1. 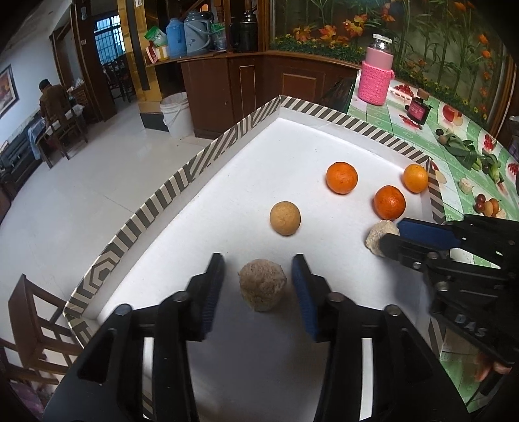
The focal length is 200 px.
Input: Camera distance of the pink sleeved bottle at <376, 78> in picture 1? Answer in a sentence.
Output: The z-distance from the camera to the pink sleeved bottle at <376, 78> in picture 1 is 0.322 metres.
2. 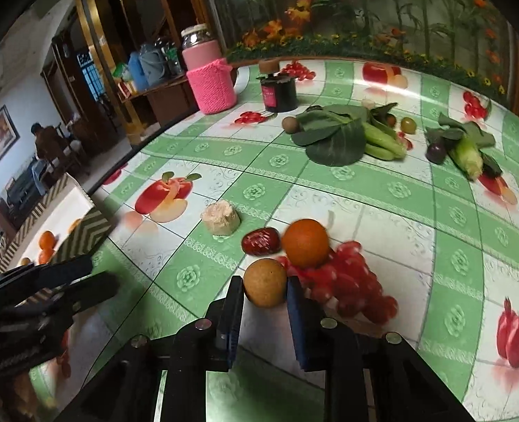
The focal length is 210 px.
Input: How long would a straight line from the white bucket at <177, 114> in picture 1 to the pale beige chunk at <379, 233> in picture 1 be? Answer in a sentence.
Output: distance from the white bucket at <177, 114> in picture 1 to the pale beige chunk at <379, 233> in picture 1 is roughly 1.757 metres
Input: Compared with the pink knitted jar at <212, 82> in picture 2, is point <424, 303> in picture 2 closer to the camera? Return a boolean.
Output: true
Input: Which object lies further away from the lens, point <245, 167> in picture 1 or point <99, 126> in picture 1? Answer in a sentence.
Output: Of point <245, 167> in picture 1 and point <99, 126> in picture 1, the camera is farther from point <99, 126> in picture 1.
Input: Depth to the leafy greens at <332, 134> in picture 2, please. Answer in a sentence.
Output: From the lens, the leafy greens at <332, 134> in picture 2 is about 0.206 metres away.
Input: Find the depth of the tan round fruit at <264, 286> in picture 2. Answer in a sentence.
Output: The camera depth at the tan round fruit at <264, 286> in picture 2 is 0.106 metres.
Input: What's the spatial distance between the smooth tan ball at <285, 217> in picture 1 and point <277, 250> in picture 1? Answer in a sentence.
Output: distance from the smooth tan ball at <285, 217> in picture 1 to point <277, 250> in picture 1 is roughly 0.025 metres
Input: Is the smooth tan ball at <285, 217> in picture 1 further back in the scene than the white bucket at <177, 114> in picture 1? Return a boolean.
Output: false
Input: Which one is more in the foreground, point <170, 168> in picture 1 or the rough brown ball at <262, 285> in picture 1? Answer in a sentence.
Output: Checking point <170, 168> in picture 1 against the rough brown ball at <262, 285> in picture 1, the one with less depth is the rough brown ball at <262, 285> in picture 1.
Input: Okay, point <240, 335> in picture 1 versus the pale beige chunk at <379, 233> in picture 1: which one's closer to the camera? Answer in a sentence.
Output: Of the pale beige chunk at <379, 233> in picture 1 and point <240, 335> in picture 1, the one nearer the lens is point <240, 335> in picture 1.
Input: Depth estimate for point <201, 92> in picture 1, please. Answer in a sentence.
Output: In camera coordinates, point <201, 92> in picture 1 has a depth of 1.240 metres.
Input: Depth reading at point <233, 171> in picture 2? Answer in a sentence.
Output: Point <233, 171> in picture 2 is at a depth of 0.231 metres.
